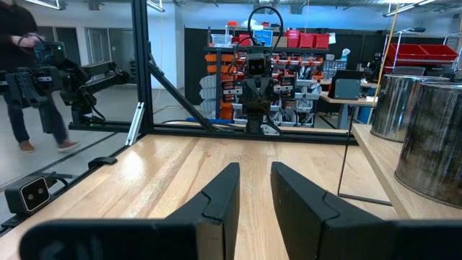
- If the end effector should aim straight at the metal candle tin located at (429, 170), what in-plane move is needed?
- right 14.1 centimetres / down 3.5 centimetres
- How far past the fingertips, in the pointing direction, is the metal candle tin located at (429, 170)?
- 6.0 centimetres
